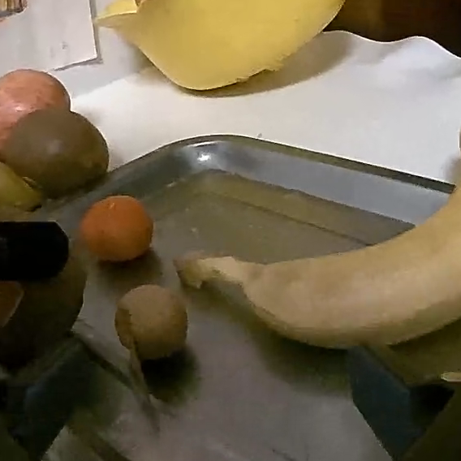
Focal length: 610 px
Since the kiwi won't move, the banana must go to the left in the image to meet it.
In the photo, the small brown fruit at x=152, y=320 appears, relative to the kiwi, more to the right.
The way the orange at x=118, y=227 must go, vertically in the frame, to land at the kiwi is down.
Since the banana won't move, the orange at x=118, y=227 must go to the right in the image to meet it.
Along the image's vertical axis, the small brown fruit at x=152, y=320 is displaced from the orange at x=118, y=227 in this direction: down.
